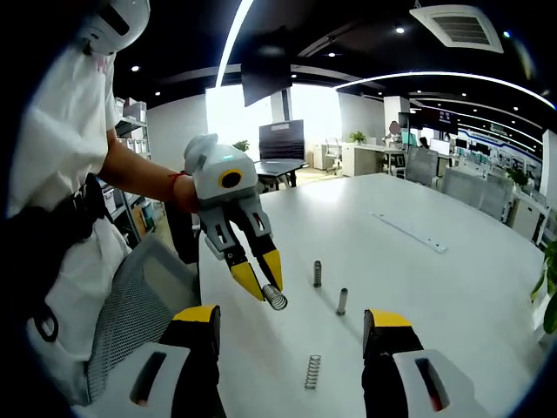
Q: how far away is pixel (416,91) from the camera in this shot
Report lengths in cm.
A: 344.3cm
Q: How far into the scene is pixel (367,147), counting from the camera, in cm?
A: 348.7cm
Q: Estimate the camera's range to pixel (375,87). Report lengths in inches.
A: 158.8in
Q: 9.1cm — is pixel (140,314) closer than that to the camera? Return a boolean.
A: false
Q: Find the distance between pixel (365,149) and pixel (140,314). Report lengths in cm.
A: 426.9cm
